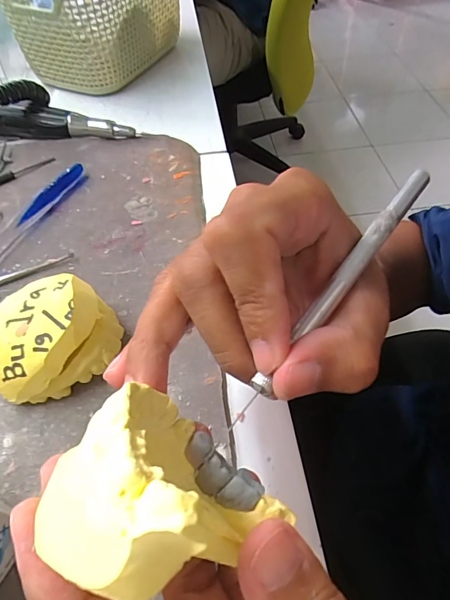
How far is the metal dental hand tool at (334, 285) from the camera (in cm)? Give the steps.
Opposite edges: (426, 170), (229, 429)
Actual size across the view ≈ 11.7 cm
Size in pixels = √((426 - 229)² + (429 - 170)²) = 325 px
Focal length ≈ 400 px
Depth = focal length × actual size / size in pixels = 400 × 11.7 / 325 = 14.4 cm
